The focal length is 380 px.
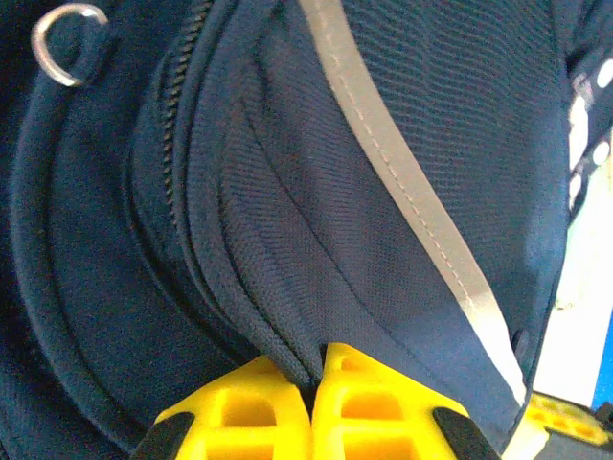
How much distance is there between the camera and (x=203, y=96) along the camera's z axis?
0.220ft

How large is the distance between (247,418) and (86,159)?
0.07 m

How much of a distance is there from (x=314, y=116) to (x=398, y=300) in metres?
0.06

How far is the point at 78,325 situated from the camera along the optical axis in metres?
0.10

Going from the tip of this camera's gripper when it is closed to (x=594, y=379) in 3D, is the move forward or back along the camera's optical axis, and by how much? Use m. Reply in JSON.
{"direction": "forward", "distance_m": 0.542}

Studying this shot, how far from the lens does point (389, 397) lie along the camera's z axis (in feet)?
0.23

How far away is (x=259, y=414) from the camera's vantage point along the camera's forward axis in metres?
0.07

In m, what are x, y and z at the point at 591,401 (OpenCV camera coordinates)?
(0.481, 0.293, 0.631)

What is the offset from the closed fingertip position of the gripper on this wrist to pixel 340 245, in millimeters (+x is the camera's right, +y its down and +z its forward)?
(7, -30, 5)

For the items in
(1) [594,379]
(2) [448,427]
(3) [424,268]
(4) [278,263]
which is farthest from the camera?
(1) [594,379]

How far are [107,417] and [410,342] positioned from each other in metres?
0.09

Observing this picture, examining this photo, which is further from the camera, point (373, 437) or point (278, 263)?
point (278, 263)

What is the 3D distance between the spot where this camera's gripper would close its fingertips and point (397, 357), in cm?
3.9

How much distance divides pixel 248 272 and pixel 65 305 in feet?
0.19

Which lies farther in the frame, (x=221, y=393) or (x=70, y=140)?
(x=70, y=140)

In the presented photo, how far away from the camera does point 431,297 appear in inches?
5.00

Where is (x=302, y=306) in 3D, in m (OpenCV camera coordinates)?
(-0.001, 0.017, 0.084)

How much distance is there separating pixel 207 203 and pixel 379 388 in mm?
47

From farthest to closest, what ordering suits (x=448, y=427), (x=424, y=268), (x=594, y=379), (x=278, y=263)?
1. (x=594, y=379)
2. (x=424, y=268)
3. (x=278, y=263)
4. (x=448, y=427)

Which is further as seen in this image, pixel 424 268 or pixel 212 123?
pixel 424 268

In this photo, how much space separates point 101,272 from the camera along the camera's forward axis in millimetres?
95

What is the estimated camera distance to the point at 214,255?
6.8 cm

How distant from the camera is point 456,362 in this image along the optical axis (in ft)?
0.47

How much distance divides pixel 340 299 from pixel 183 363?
0.144 ft

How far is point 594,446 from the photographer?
7.62 inches

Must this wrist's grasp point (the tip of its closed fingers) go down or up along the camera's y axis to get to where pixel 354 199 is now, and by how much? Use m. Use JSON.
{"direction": "up", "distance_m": 0.042}

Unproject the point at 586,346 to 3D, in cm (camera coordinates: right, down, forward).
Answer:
(48.8, 20.7, 65.2)
